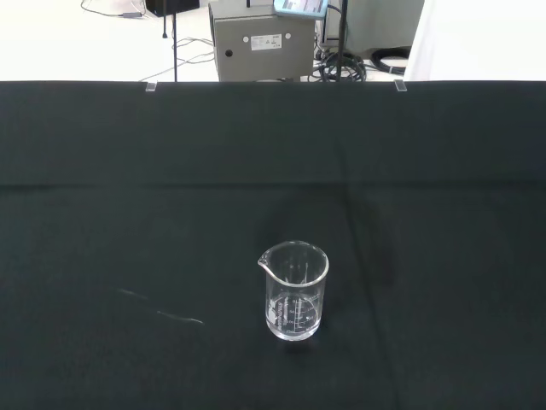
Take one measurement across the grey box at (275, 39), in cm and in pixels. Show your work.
True size ~ 37.8 cm
Edges: (214, 41), (313, 38)
Apparent size = sqrt((313 - 214)**2 + (41 - 38)**2) = 99 px
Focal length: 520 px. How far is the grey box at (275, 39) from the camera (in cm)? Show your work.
Depth = focal length * true size / apparent size = 520 * 37.8 / 99 = 198.5 cm
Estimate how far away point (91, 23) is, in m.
2.867
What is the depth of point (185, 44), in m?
2.694
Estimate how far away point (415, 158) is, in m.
0.872
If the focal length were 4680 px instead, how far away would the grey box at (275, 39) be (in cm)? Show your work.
Depth = focal length * true size / apparent size = 4680 * 37.8 / 99 = 1786.9 cm
